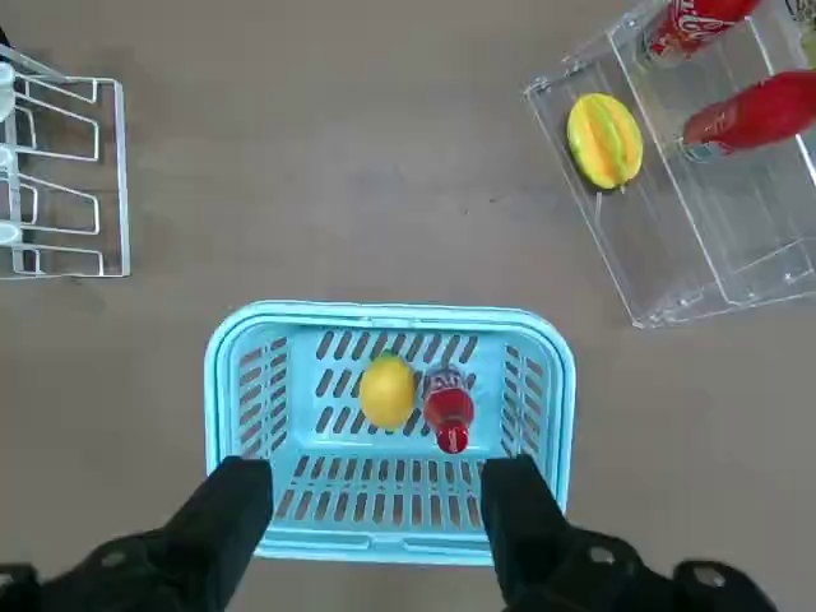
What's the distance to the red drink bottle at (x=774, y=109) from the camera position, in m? About 0.375 m from the camera.
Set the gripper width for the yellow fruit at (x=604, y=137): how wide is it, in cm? Close to 7.2 cm.
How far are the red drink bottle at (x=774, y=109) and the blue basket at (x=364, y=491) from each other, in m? 0.504 m or so.
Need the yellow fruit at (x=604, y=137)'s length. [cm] It comes to about 10.2 cm.
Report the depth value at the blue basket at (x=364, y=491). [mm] About 528 mm.
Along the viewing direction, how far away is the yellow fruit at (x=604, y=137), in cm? Roughly 51.3 cm from the viewpoint.
